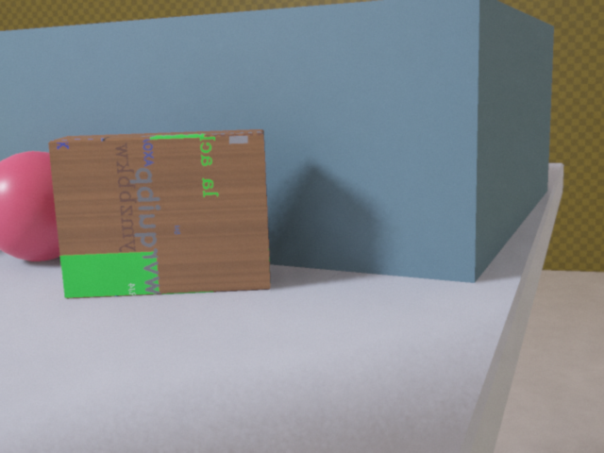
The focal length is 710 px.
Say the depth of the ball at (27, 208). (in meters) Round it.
0.34
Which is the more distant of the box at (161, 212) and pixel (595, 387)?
pixel (595, 387)
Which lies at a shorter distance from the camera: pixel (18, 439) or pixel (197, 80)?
pixel (18, 439)
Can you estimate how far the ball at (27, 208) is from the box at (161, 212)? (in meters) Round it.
0.09
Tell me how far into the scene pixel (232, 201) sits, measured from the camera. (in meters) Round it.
0.30
